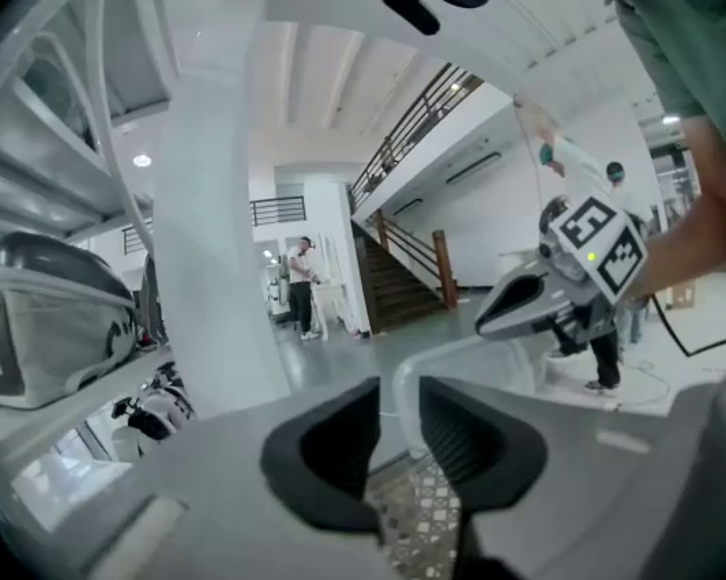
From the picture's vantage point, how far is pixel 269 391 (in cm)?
46.3

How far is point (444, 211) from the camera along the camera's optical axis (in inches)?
135.46

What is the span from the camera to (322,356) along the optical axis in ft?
7.378

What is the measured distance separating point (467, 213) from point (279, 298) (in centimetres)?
408.2

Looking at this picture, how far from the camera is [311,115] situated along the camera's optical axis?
13.016 feet

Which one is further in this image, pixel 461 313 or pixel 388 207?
pixel 388 207

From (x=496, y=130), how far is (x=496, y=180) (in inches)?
32.82

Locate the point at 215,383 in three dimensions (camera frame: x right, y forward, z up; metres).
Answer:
(-0.350, 0.422, -0.222)

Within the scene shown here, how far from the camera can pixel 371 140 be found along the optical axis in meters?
4.832

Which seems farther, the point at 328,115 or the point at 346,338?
the point at 328,115

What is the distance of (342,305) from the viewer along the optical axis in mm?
2936

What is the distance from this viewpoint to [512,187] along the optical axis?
89.67 inches

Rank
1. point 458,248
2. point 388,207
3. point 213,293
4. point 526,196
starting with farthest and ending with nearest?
point 388,207 > point 458,248 > point 526,196 > point 213,293

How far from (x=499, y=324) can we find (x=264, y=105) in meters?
5.762

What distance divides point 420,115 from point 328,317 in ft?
12.645

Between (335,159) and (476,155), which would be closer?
(476,155)

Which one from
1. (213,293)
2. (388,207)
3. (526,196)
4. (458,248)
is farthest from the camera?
(388,207)

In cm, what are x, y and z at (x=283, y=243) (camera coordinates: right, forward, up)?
(-198.7, 496.8, 115.4)

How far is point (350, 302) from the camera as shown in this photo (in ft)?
8.654

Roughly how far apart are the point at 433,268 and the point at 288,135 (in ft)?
16.026

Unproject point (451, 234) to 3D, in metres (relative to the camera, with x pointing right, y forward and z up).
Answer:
(1.607, 3.454, 1.007)

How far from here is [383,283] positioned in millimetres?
3235

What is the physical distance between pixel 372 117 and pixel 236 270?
5467mm
